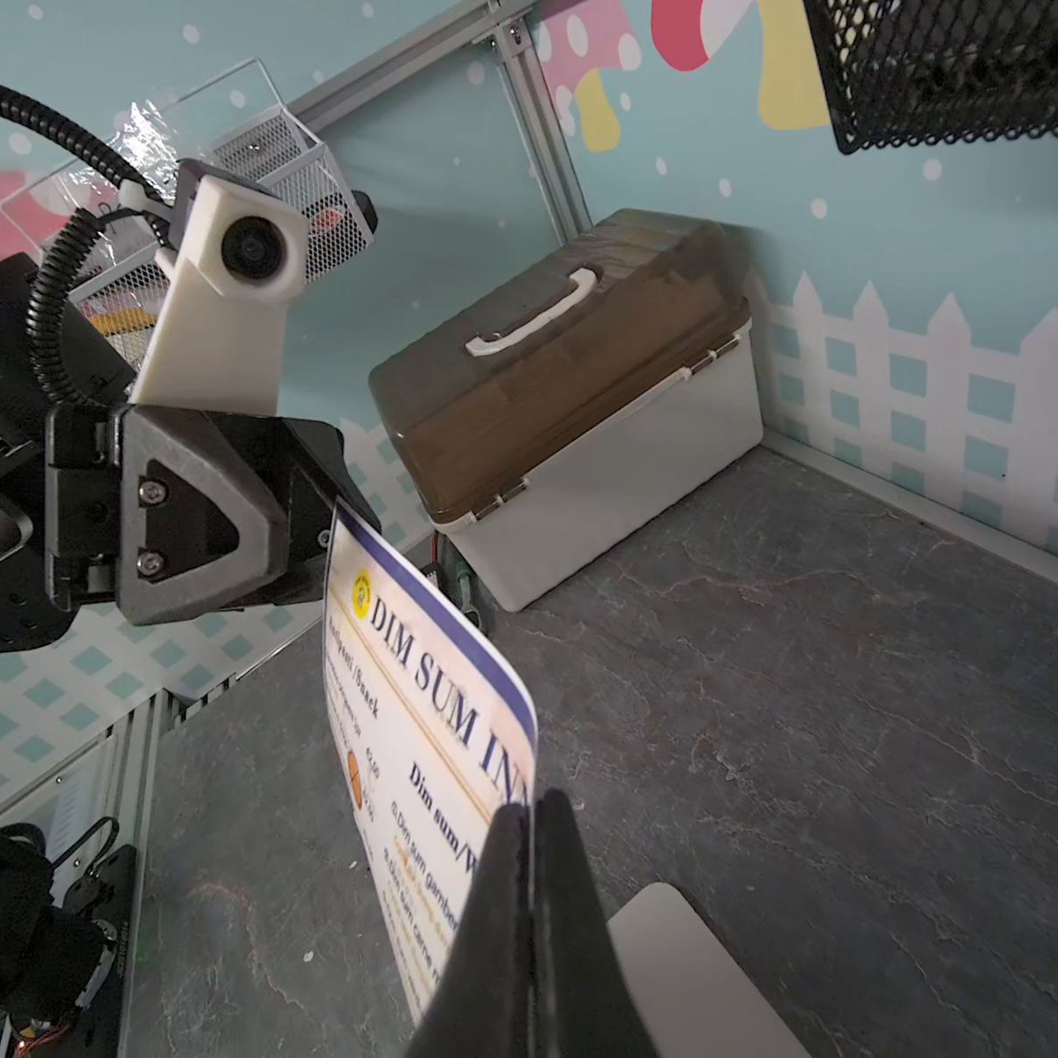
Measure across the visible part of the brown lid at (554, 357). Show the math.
Physical size ≈ 31.0 cm
Opposite edges: (401, 456), (726, 247)
Size in pixels = √((726 - 401)² + (456 - 247)²) = 386 px
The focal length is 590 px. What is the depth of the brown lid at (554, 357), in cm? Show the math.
Distance from the camera = focal length · physical size / size in pixels = 590 · 31.0 / 386 = 47.4 cm
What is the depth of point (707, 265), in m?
0.492
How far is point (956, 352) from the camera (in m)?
0.413
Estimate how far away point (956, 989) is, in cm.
28.6
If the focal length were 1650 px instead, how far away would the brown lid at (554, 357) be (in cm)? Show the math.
Distance from the camera = focal length · physical size / size in pixels = 1650 · 31.0 / 386 = 132.5 cm
